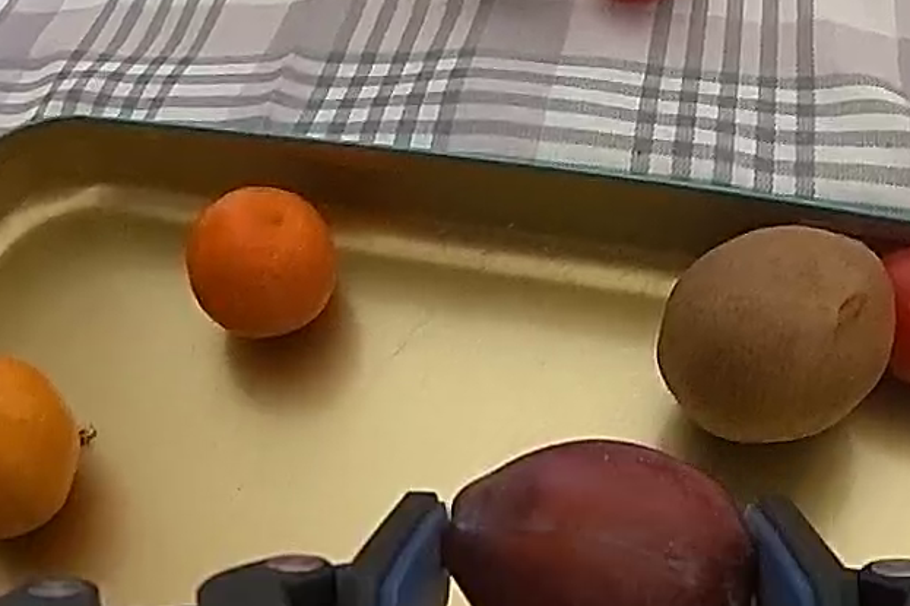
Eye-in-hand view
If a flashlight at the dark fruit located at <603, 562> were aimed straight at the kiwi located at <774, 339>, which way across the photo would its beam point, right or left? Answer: right
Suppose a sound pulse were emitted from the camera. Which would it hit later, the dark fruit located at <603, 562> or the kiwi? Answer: the kiwi
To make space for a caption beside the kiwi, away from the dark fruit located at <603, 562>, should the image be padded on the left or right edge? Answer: right
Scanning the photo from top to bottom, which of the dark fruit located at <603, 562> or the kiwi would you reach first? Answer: the kiwi
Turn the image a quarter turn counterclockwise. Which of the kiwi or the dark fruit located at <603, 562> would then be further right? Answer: the dark fruit
